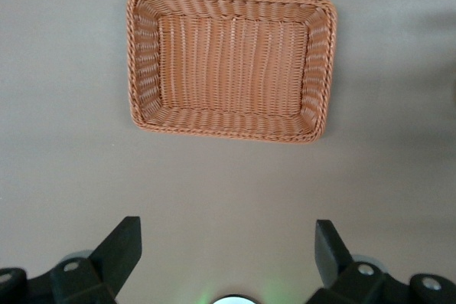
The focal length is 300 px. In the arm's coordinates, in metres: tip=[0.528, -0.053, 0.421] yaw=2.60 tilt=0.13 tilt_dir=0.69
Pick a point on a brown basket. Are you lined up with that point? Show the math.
Brown basket: at (228, 63)
Spot straight below the gripper: (251, 110)
Offset right in the image ≈ -0.041 m
Offset up in the image ≈ 0.091 m
Image right, in the arm's axes = (cos(yaw), sin(yaw)) = (cos(2.60), sin(2.60)) = (-0.857, 0.516)
Image up, in the arm's axes = (-sin(yaw), cos(yaw)) = (-0.516, -0.857)
Move = offset right * image right + offset up * image up = -0.041 * (-0.857, 0.516) + 0.091 * (-0.516, -0.857) = (-0.012, -0.099) m
Goal = tip + move = (0.528, -0.053) + (-0.012, -0.099) = (0.516, -0.152) m
Length of the move = sqrt((-0.012)^2 + (-0.099)^2) = 0.100 m
Lined up (within 0.02 m)? 0.100 >= 0.02, so no
